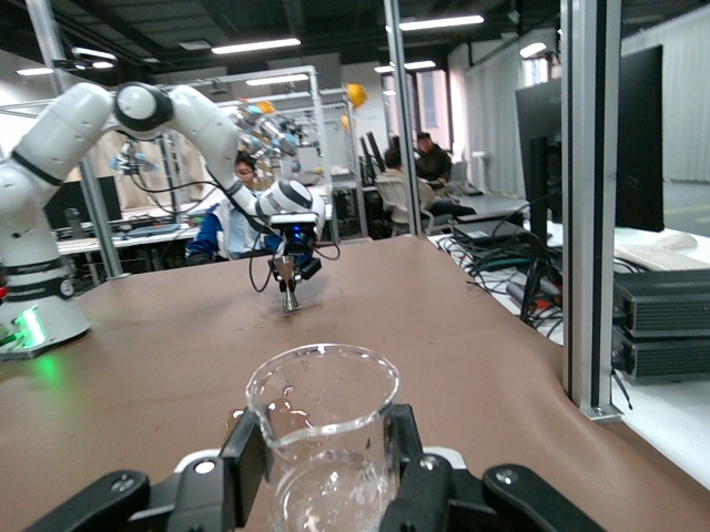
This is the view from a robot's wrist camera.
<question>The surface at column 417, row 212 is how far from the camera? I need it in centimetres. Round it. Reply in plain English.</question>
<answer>From the viewpoint of this photo, the surface at column 417, row 212 is 163 centimetres away.</answer>
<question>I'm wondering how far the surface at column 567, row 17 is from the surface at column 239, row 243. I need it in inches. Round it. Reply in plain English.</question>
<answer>Between the surface at column 239, row 243 and the surface at column 567, row 17, the distance is 81 inches.</answer>
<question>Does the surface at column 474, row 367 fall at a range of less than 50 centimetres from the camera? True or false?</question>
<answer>False.</answer>
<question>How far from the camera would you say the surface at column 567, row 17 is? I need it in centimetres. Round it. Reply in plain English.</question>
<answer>Relative to the camera, the surface at column 567, row 17 sits at a depth of 41 centimetres.</answer>
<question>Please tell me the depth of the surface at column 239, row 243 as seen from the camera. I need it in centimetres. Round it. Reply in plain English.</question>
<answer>The surface at column 239, row 243 has a depth from the camera of 230 centimetres.</answer>
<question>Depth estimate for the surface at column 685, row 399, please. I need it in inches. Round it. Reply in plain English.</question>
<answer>In camera coordinates, the surface at column 685, row 399 has a depth of 21 inches.</answer>
